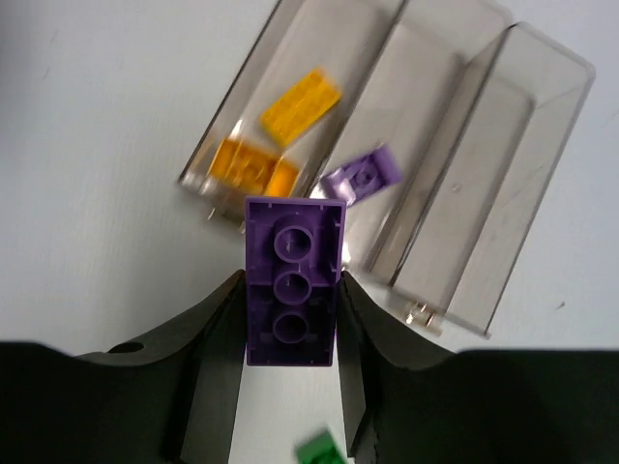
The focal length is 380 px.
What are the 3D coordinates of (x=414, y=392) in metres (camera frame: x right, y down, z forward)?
(0.013, 0.020, 0.048)

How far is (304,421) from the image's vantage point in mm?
307

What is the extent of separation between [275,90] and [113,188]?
0.502ft

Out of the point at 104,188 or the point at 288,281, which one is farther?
the point at 104,188

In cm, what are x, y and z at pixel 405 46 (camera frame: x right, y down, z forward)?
(8.5, -16.9, 33.3)

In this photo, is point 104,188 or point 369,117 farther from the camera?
point 369,117

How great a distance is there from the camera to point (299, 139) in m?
0.316

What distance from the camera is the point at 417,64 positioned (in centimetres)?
33.4

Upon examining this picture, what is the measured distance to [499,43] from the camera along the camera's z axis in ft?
0.935

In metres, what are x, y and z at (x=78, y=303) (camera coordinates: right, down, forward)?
(-0.178, 0.050, 0.290)

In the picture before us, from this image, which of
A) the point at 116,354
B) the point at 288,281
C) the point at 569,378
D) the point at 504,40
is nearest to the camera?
the point at 569,378

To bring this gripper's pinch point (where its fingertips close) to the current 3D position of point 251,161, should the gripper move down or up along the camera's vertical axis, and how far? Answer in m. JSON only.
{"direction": "up", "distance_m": 0.070}

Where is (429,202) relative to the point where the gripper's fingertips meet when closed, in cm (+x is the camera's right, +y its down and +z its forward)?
(9.2, -4.2, 12.0)

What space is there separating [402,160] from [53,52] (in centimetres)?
29.6

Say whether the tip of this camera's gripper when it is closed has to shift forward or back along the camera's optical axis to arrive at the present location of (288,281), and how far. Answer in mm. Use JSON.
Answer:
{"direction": "back", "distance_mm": 21}

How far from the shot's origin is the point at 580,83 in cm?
29.8

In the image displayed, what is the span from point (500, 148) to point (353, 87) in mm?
144

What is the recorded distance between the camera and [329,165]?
12.56 inches

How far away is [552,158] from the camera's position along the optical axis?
11.51 inches

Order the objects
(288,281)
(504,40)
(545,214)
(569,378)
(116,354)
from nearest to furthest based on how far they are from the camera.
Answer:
1. (569,378)
2. (116,354)
3. (288,281)
4. (504,40)
5. (545,214)

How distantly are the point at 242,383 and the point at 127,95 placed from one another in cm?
24.9

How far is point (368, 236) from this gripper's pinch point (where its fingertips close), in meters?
0.182

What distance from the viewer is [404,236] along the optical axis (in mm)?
319

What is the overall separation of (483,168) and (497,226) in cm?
5.6

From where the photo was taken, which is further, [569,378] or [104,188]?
[104,188]

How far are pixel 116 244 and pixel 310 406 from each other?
0.203 metres

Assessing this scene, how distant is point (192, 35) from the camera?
1.018ft
